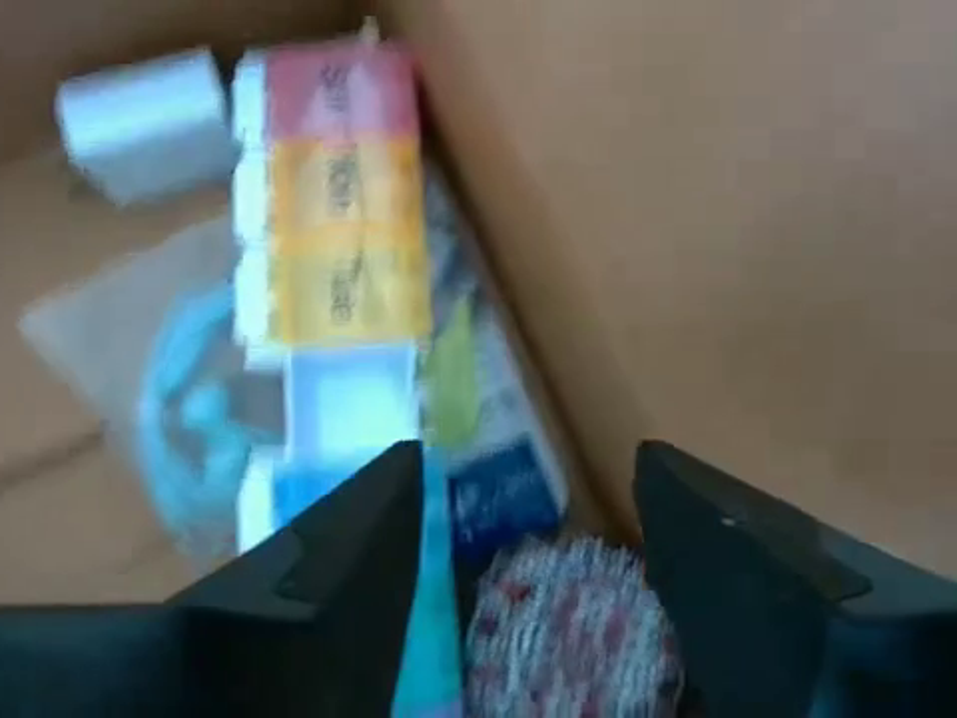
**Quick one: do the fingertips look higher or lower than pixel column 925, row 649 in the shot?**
Higher.

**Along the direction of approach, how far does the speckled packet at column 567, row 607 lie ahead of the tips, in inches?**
1.7 in.

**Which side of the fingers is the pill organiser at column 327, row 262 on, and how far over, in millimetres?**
Left by 53 mm.

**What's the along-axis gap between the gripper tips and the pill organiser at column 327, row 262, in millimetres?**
88 mm.

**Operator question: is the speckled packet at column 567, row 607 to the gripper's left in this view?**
No.

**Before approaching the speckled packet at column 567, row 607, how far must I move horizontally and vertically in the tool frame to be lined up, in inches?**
Right by 0.6 in, down by 2.6 in.

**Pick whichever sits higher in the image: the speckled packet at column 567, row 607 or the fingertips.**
The fingertips.

